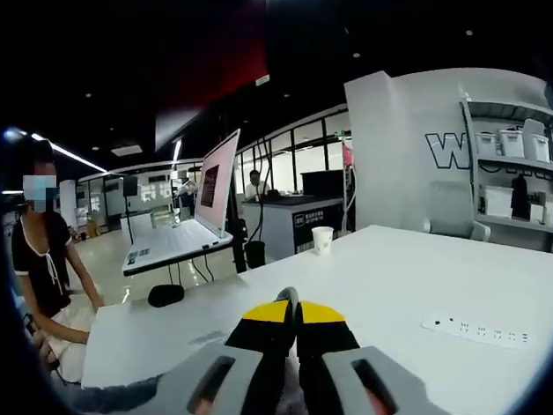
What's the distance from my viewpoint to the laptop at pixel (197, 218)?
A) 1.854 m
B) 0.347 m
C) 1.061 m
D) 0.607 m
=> D) 0.607 m
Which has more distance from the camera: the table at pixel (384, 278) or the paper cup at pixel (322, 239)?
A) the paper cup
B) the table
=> A) the paper cup
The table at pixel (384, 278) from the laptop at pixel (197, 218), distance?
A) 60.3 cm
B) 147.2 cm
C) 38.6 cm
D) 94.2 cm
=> A) 60.3 cm
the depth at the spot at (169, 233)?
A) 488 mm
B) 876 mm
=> A) 488 mm
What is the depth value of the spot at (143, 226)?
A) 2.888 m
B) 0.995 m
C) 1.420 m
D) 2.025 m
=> A) 2.888 m
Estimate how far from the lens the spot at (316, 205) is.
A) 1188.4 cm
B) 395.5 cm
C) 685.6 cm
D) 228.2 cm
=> D) 228.2 cm
